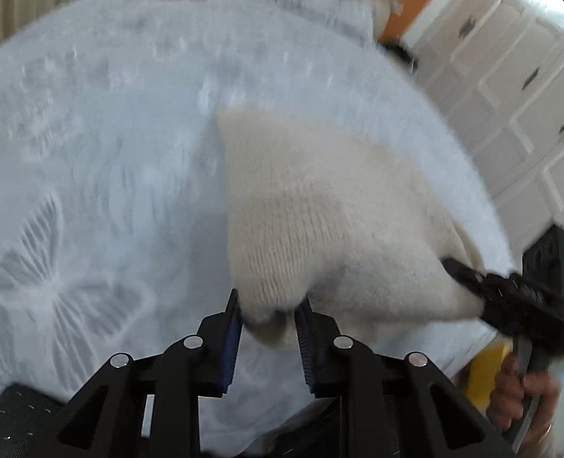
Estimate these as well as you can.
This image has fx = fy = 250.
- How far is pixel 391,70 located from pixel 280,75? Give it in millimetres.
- In the real scene, pixel 391,70 and pixel 280,75 are separated by 997 mm, point to point.
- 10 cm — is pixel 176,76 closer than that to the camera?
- No.
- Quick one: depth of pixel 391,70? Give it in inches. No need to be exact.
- Looking through the camera, pixel 391,70 is about 40 in away.
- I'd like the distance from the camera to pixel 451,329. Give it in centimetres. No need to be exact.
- In this image, the depth of pixel 451,329 is roughly 29 cm.
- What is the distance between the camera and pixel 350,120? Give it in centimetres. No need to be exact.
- From the lens, pixel 350,120 is about 40 cm away.
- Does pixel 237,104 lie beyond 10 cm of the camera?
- Yes.
